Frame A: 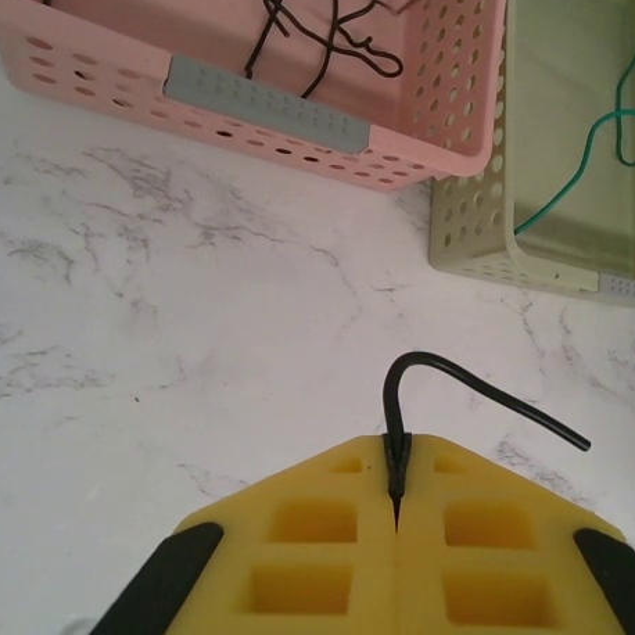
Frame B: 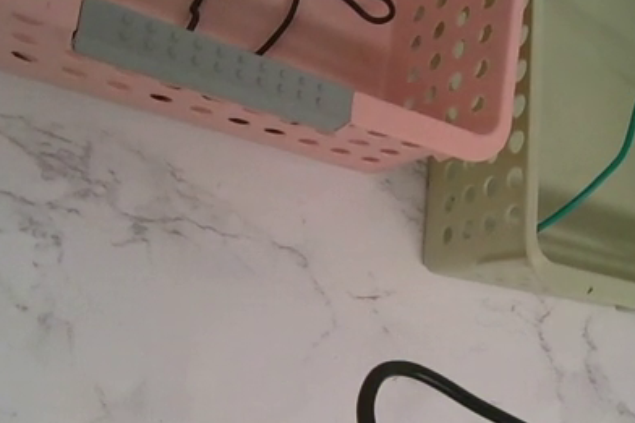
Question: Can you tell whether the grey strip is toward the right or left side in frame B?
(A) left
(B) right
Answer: A

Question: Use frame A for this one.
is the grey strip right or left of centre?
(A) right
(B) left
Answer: B

